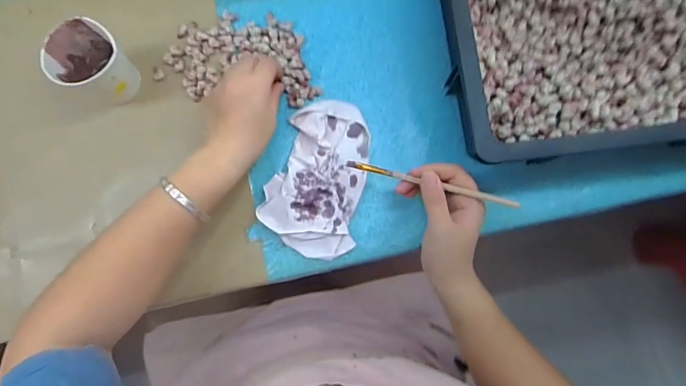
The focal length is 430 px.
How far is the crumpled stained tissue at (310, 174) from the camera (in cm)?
46.9
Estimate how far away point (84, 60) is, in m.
0.435
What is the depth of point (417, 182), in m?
0.401
